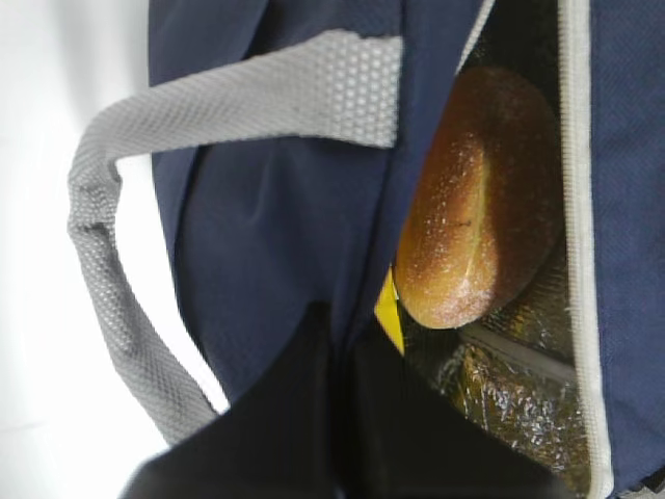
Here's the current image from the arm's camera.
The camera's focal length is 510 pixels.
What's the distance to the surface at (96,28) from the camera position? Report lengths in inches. 11.7 in.
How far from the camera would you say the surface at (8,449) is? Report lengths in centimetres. 32.3 cm.
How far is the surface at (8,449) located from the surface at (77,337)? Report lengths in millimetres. 84 mm.
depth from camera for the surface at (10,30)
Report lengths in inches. 11.4 in.
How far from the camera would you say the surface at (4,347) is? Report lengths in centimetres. 31.4 cm.
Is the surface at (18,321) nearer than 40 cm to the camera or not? Yes.
